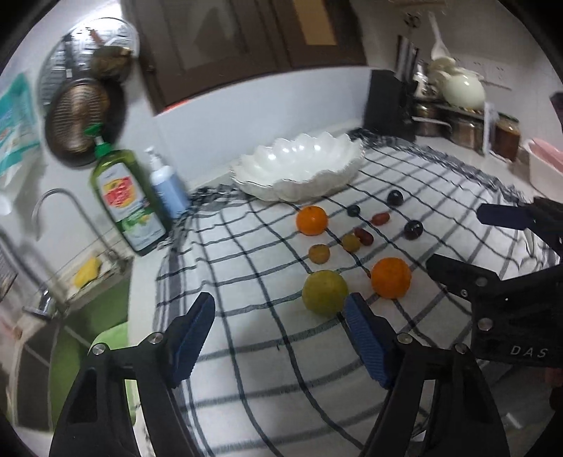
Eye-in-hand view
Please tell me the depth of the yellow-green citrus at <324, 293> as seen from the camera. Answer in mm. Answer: 197 mm
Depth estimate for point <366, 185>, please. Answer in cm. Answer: 39.2 cm
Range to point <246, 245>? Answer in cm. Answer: 34.1 cm
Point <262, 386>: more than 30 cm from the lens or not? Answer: no
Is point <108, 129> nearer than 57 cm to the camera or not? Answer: yes
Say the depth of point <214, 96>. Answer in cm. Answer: 41.5 cm
